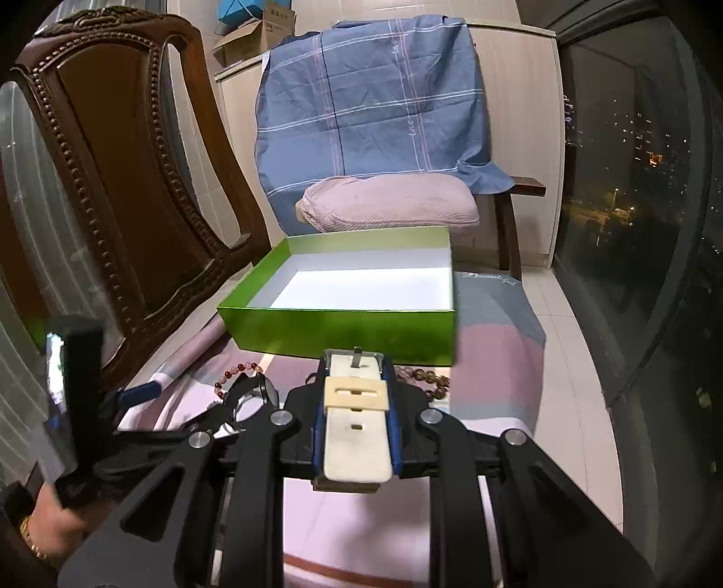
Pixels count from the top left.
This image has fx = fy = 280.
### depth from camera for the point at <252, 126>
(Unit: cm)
110 cm

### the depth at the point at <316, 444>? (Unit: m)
0.07 m

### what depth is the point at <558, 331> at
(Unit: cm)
80 cm

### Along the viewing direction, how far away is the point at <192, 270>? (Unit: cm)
34 cm

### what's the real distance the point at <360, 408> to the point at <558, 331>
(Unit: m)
1.02 m

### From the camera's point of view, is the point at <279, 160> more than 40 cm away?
yep

